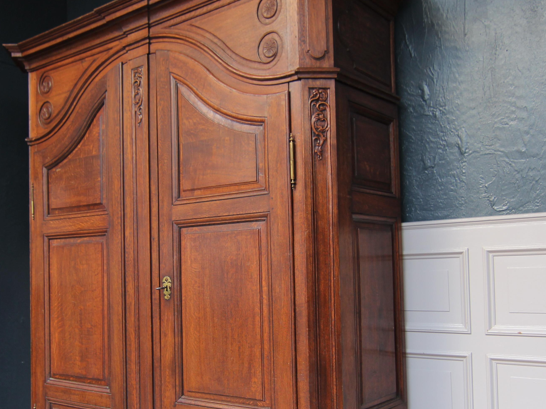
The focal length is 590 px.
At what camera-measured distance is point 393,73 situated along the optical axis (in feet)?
8.63

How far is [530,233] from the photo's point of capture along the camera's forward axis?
7.65ft

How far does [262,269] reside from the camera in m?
2.19

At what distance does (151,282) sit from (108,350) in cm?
43

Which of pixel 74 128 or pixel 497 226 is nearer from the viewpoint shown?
pixel 497 226

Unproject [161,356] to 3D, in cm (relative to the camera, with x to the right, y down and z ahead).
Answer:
(-47, 64, 242)

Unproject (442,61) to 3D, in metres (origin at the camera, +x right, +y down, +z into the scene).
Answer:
(0.71, -0.59, 2.61)

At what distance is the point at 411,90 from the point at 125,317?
159cm

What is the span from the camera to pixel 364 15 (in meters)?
2.47

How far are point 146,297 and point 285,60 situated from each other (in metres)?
1.12

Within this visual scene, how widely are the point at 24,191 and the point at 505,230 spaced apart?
2.81 meters

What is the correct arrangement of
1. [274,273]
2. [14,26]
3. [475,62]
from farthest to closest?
[14,26], [475,62], [274,273]

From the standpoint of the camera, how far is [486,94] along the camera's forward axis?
2.50m

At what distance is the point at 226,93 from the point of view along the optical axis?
7.72 ft

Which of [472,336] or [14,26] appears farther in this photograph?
[14,26]

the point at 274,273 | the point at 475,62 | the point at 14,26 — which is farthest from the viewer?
the point at 14,26

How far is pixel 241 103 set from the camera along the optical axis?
231cm

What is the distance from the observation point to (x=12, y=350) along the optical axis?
3497 mm

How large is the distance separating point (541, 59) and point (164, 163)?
60.5 inches

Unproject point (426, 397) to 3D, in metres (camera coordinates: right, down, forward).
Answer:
(0.64, 0.82, 2.47)

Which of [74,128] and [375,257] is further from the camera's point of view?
[74,128]

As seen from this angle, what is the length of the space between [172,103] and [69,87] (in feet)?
2.38

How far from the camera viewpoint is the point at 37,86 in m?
3.10
